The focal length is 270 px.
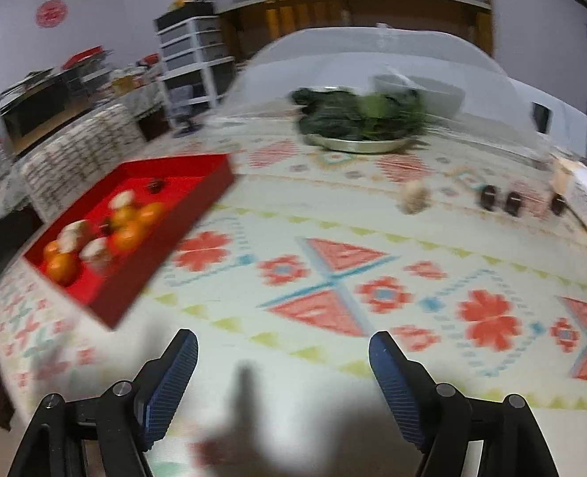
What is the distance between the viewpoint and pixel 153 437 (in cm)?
5.5

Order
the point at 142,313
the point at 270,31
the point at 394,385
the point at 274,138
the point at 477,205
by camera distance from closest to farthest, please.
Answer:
the point at 394,385 < the point at 142,313 < the point at 477,205 < the point at 274,138 < the point at 270,31

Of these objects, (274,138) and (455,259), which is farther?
(274,138)

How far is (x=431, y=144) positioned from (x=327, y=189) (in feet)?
0.72

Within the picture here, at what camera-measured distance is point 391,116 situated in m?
0.32

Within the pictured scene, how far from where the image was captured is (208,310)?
187mm

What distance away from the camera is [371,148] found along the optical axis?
0.34 meters

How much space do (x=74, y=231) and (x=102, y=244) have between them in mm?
76

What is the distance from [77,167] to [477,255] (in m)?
0.85

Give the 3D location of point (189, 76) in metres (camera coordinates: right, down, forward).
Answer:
(-0.581, -0.950, 1.284)

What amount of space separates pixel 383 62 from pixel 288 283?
0.53 m

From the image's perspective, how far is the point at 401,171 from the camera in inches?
12.19

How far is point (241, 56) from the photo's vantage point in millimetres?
1453

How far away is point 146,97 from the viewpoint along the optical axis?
1300 millimetres

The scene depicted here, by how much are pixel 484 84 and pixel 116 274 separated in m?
0.59

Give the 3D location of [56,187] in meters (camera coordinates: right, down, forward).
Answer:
(-0.609, -0.151, 0.498)

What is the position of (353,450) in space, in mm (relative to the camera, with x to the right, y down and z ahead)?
(33, 108, 107)

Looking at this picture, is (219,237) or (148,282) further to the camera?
(219,237)

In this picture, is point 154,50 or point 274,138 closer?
point 274,138

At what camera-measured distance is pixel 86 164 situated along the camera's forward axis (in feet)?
1.88

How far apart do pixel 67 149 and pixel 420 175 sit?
0.80 m

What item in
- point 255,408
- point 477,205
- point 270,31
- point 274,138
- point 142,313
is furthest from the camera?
point 270,31

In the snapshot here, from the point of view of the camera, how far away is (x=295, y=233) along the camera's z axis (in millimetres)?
240
